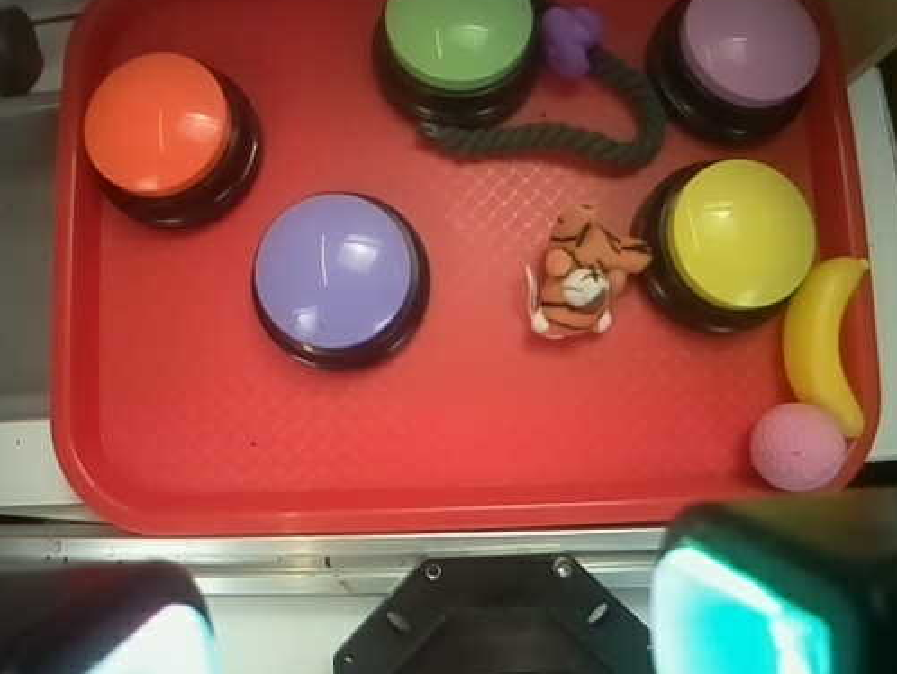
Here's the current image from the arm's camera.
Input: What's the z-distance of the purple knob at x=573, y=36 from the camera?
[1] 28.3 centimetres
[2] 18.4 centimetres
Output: 1
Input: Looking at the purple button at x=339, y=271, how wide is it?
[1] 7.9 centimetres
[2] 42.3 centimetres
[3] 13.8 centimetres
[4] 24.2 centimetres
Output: 1
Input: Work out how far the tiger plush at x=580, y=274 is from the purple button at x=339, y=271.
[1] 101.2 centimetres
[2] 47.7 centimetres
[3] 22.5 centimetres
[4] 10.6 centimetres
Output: 4
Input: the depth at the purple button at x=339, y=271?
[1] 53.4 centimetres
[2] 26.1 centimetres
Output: 2
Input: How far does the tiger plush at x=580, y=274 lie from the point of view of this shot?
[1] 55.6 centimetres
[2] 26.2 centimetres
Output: 2
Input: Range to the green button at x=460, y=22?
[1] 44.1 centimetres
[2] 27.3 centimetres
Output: 2
